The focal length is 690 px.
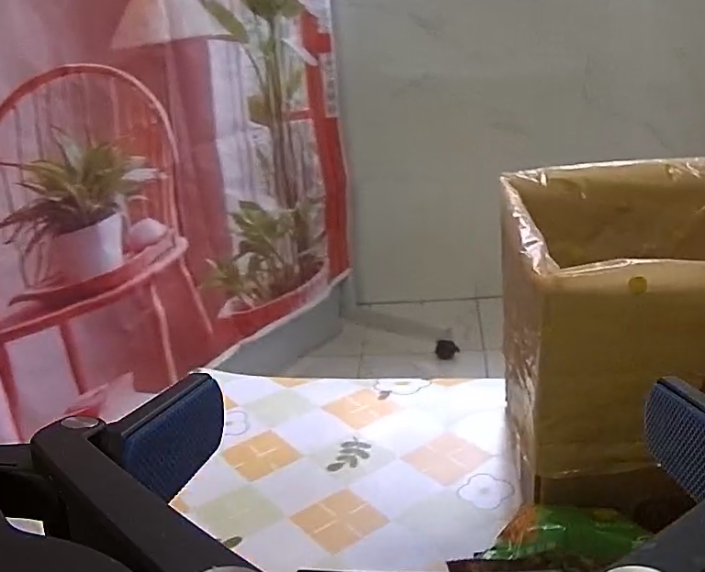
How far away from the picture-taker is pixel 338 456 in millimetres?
574

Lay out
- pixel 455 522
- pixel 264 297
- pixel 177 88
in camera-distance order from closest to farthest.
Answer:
1. pixel 455 522
2. pixel 177 88
3. pixel 264 297

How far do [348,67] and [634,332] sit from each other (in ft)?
4.813

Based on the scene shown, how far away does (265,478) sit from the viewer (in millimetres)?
554

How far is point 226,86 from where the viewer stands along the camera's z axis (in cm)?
123.3

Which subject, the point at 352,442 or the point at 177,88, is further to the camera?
the point at 177,88

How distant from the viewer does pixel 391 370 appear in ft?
5.195

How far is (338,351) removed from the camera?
1687 mm

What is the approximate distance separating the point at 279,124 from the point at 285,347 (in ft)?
1.664

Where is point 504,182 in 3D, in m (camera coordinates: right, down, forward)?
(0.113, -0.077, 0.502)

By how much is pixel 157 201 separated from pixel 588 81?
43.82 inches

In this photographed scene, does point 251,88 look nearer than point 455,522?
No

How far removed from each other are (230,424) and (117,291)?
557mm

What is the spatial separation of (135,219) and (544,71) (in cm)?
107.9

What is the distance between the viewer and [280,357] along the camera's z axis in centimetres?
155.5

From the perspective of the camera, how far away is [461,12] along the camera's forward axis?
5.218 ft

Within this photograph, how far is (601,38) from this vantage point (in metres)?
1.568

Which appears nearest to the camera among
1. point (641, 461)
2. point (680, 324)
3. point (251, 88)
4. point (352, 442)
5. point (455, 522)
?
point (680, 324)

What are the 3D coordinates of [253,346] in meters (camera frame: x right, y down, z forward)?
(-0.210, 0.130, 1.446)

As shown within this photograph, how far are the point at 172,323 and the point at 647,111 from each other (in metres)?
1.277

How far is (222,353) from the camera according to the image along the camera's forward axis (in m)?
1.335

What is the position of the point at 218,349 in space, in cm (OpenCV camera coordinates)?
(-26.2, 12.7, 132.9)

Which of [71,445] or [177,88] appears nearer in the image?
[71,445]
